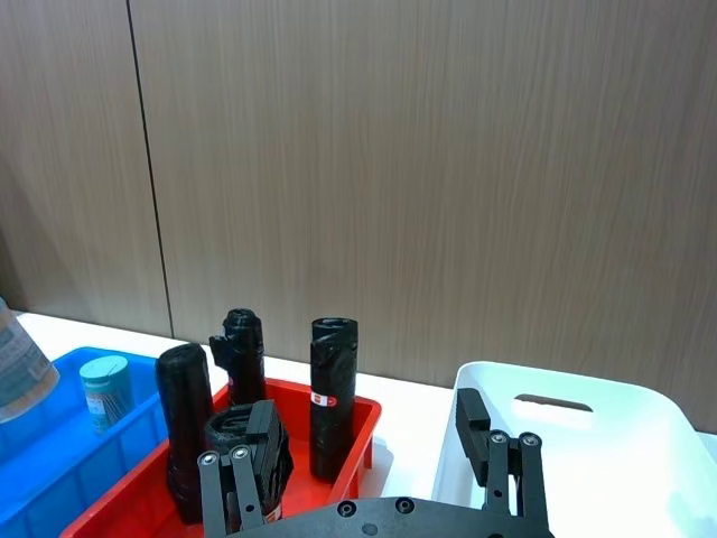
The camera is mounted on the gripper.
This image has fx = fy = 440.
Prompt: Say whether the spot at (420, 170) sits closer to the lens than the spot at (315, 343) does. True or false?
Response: false

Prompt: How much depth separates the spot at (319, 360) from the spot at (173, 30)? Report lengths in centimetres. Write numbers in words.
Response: sixteen centimetres

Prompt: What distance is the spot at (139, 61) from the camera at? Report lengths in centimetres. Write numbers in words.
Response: sixty-one centimetres

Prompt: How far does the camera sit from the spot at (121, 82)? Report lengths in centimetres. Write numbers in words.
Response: sixty-two centimetres

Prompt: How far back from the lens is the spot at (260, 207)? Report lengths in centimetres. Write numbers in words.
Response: sixty-two centimetres

